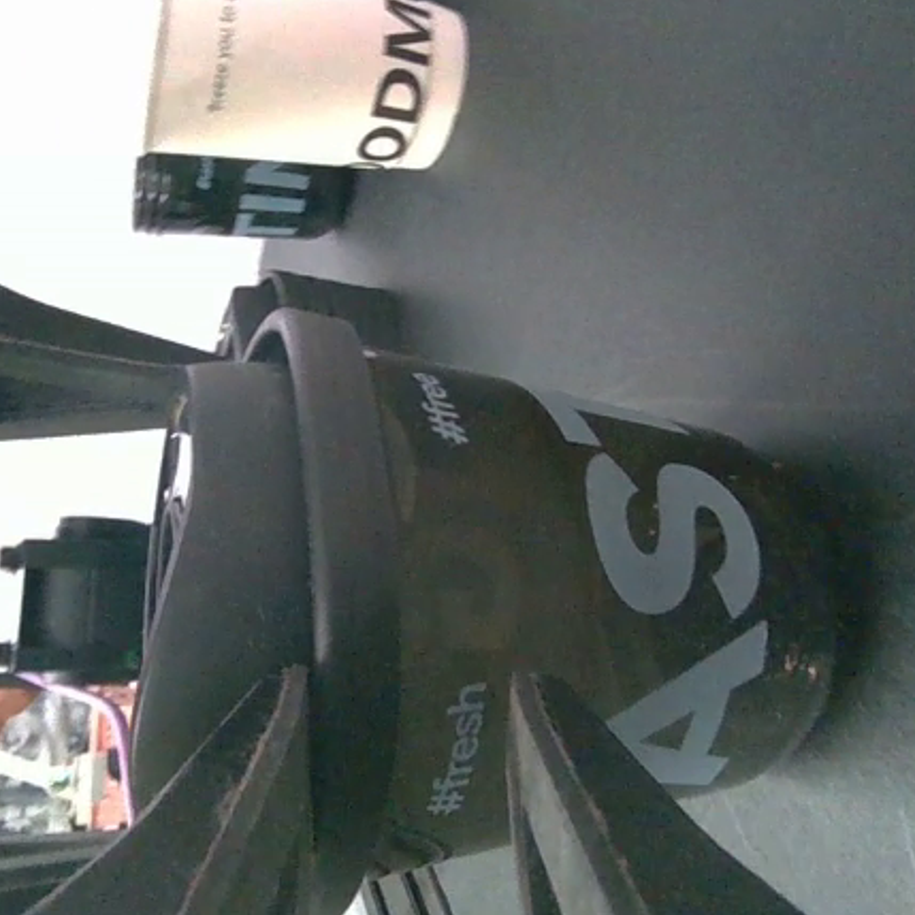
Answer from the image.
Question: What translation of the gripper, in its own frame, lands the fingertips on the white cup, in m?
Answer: left 0.040 / up 0.062 / forward 0.235

